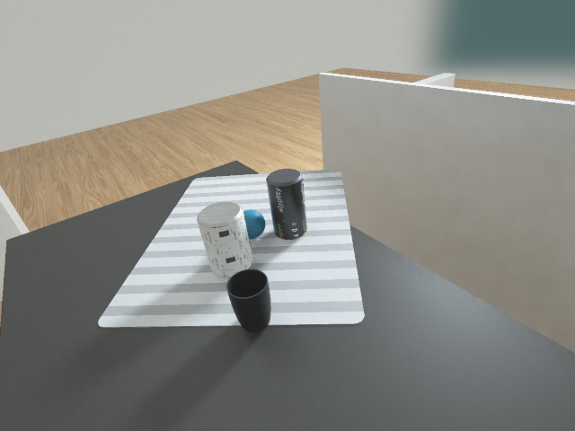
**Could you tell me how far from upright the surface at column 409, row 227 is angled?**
0°.

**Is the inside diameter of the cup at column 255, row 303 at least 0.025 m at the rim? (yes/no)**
Yes.

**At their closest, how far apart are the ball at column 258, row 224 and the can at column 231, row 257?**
0.022 m.

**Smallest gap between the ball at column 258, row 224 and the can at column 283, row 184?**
0.014 m.

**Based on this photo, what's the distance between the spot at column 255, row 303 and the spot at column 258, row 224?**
0.217 m.

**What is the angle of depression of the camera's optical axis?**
32°.

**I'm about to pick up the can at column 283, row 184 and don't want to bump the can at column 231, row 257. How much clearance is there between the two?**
0.067 m.

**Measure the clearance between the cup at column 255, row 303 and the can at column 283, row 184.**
0.161 m.

